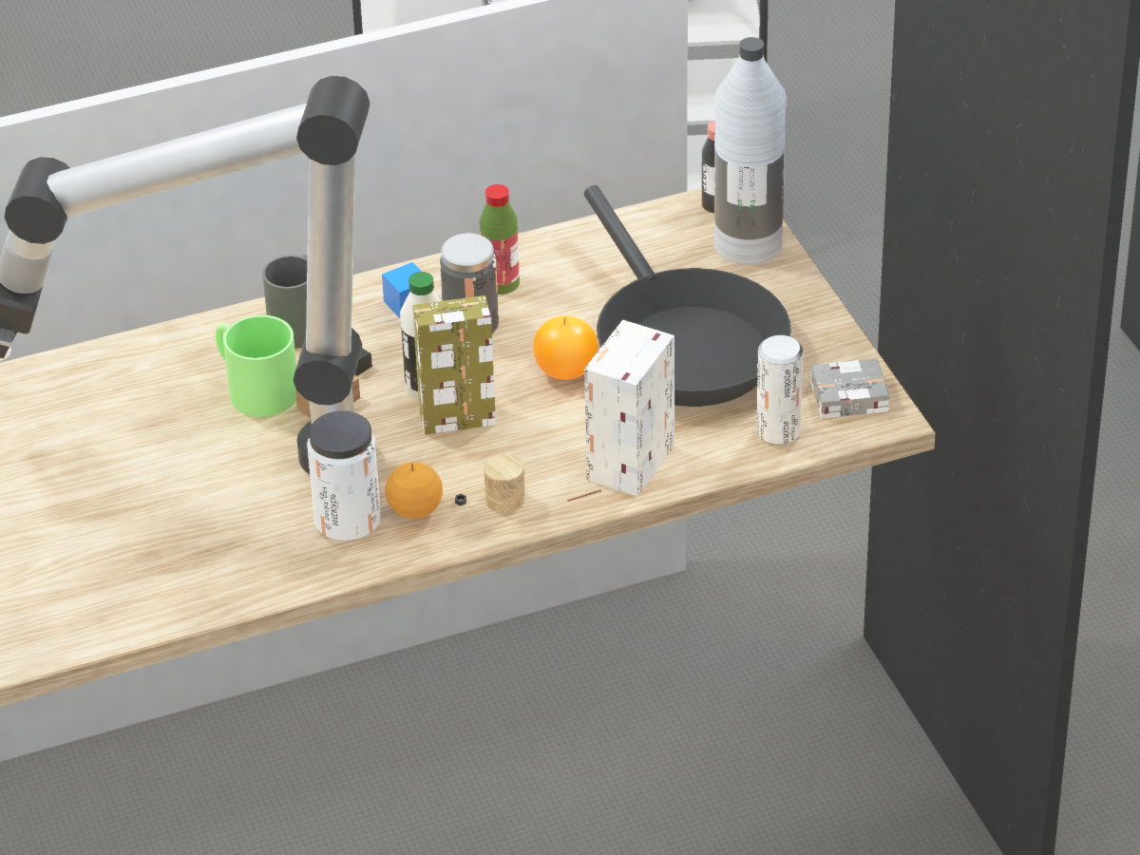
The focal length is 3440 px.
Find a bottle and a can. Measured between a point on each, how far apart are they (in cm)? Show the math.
Bottle: pixel (750, 160), depth: about 430.0 cm
Can: pixel (779, 389), depth: about 408.1 cm
Difference across the image: about 29.1 cm
Depth difference = 430.0 - 408.1 = 21.9 cm
Total distance = sqrt(difference across the image^2 + depth difference^2) = sqrt(29.1^2 + 21.9^2) = 36.4 cm
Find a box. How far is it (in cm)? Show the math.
Location: (849, 389)
Edge pixels: (814, 392), (884, 384)
Size in the image = sqrt((884 - 814)^2 + (392 - 384)^2) = 70 px
True size: about 8.6 cm
Distance = focal length * true size / size in the image = 3440 * 8.6 / 70 = 422.6 cm
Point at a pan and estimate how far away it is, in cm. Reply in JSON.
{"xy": [697, 317], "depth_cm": 432.4}
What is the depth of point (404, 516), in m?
4.04
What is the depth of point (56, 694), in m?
5.03
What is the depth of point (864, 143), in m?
6.18
